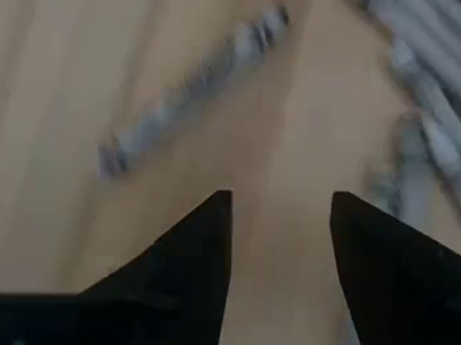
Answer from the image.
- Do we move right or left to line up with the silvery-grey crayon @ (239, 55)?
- Left
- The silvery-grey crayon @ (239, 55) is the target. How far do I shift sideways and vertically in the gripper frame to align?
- 1.3 centimetres left, 3.3 centimetres up
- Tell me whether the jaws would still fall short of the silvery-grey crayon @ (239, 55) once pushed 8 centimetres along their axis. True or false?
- False
